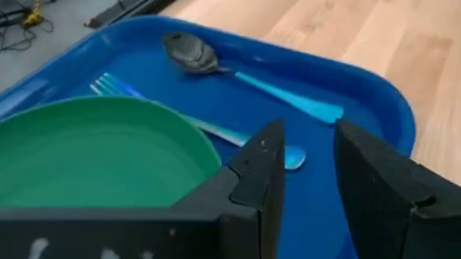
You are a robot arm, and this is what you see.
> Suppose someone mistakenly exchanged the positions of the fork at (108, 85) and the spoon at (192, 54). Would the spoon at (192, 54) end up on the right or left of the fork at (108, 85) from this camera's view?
left
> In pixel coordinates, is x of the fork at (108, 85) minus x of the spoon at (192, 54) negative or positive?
negative
